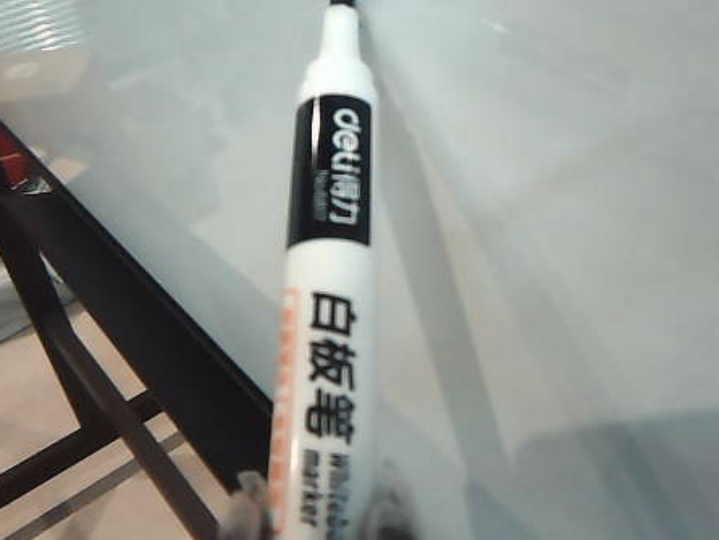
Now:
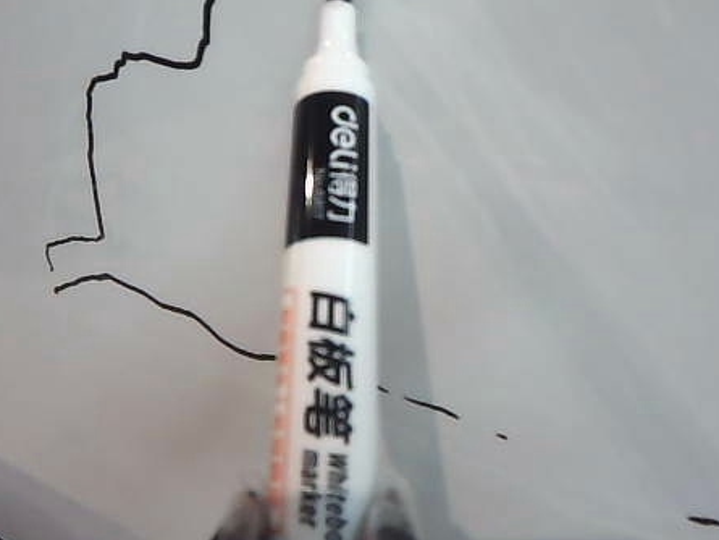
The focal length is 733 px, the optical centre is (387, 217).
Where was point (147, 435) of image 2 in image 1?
[455, 312]
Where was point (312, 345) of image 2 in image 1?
moved
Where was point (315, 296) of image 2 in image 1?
moved
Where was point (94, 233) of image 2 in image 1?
out of view
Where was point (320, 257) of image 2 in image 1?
moved
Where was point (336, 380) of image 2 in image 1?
moved
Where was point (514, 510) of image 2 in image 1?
out of view
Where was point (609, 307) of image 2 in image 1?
out of view
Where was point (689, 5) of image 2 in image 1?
out of view
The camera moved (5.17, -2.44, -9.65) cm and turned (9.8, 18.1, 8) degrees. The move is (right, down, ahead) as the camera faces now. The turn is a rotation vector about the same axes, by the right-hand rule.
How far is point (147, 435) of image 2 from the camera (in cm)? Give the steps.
Same point in image 1: (455, 312)
Lens distortion: small
Without the rotation = (455, 312) rotated by (-9.8, -18.1, -8) degrees = (242, 453)
Parallax in x = 242 - 147 = 95 px
Pixels from centre = 242 - 387 = -145 px
Depth = (focal length * move right - pixels from centre * move ahead) / parallax = (733 * 5.17 - (-145) * (-9.65)) / 95 = (3789.61 - 1399.25) / 95 = 2390.36 / 95 = 25.2 cm
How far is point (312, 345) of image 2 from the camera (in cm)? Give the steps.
Same point in image 1: it moved, so can't triangulate
Estimated depth ~ 9.9 cm
